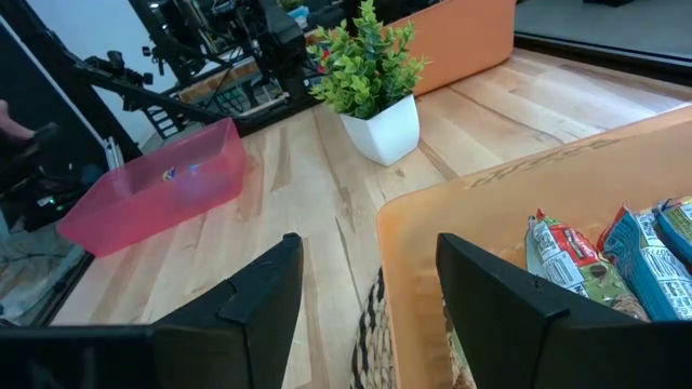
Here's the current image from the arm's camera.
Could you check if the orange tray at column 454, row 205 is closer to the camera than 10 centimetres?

no

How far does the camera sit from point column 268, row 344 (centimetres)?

7.3 centimetres

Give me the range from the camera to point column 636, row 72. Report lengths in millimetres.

380 millimetres

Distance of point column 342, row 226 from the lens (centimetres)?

35.5 centimetres

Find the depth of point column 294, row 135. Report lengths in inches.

24.4 inches

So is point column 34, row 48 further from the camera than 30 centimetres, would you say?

yes

